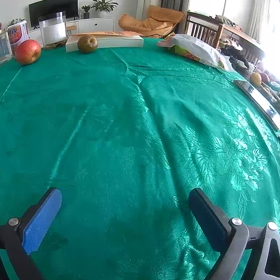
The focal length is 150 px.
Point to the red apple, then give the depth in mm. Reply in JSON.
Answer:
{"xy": [27, 52], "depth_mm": 229}

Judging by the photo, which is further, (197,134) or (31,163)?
(197,134)

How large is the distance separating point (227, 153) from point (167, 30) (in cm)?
178.8

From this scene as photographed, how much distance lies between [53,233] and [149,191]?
3.35 inches

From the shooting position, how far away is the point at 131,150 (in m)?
0.14

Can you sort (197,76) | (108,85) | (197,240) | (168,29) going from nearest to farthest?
(197,240) < (108,85) < (197,76) < (168,29)

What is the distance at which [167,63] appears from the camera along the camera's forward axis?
297 millimetres

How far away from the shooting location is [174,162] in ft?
0.46

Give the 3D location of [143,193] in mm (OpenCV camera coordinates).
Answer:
(4, 43, 117)

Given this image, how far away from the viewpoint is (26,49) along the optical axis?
0.22 m

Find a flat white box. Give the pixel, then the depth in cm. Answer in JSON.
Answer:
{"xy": [104, 41], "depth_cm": 32.0}

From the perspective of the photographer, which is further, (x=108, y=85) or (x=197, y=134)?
(x=108, y=85)

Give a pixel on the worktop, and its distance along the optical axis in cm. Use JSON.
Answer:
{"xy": [122, 123], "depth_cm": 16.2}

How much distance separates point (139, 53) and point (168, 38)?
0.328 feet

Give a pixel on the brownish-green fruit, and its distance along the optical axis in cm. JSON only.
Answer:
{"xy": [87, 43], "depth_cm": 27.7}

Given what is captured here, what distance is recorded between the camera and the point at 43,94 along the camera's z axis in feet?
0.60

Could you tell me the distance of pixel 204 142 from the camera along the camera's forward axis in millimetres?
161

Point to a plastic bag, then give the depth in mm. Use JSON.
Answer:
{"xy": [195, 48], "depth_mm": 320}

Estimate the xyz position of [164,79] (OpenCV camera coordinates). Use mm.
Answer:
(44, -104, 243)

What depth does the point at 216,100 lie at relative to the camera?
0.754ft

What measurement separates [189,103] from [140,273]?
20.9 cm

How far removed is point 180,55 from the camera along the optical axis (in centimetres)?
35.5
